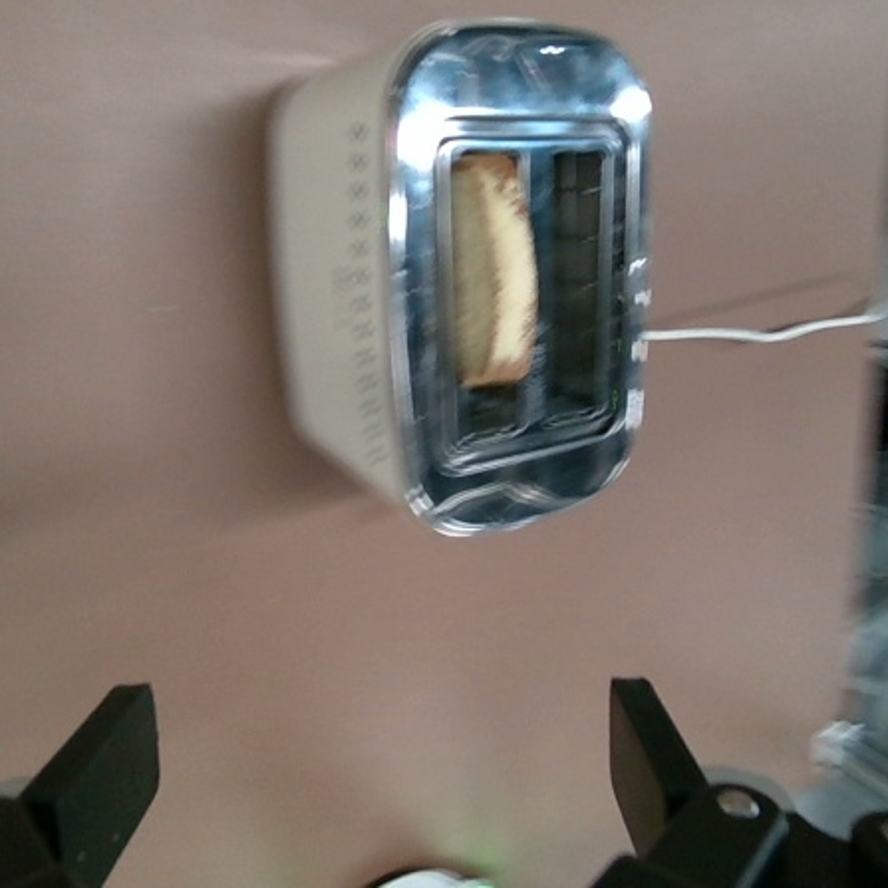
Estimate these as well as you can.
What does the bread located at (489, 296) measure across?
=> Close to 1.7 in.
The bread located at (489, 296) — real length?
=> 4.3 in or so.
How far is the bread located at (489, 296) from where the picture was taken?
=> 14.4 in, roughly.
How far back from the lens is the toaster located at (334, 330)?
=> About 16.6 in from the camera.
